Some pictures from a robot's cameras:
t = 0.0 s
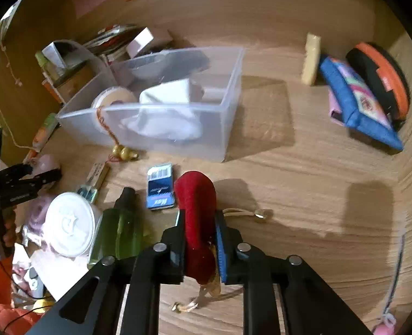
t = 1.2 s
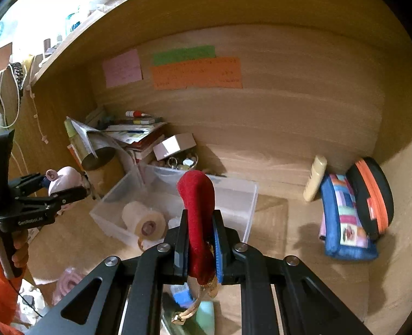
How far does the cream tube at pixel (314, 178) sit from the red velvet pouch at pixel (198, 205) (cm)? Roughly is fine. 28
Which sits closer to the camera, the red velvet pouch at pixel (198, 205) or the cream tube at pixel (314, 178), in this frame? red velvet pouch
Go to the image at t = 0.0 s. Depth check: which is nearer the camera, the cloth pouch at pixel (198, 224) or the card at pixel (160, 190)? cloth pouch
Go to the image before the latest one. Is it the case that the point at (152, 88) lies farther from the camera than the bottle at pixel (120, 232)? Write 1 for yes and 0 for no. 1
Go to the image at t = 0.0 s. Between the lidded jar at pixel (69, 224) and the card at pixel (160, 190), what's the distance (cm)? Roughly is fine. 10
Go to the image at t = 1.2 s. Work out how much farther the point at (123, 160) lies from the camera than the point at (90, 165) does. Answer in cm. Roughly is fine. 7
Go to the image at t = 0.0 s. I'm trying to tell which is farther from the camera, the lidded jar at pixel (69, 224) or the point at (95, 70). point at (95, 70)
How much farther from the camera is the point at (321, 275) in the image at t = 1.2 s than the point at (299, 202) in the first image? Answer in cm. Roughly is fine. 4
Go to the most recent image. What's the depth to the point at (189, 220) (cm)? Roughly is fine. 9
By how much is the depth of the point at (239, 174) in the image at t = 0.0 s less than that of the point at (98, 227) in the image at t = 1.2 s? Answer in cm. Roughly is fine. 14
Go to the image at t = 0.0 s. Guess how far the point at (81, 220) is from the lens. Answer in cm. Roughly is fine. 12
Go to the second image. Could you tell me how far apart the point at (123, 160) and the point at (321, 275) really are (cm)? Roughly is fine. 47
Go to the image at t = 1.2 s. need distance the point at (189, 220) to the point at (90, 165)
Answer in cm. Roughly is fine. 32
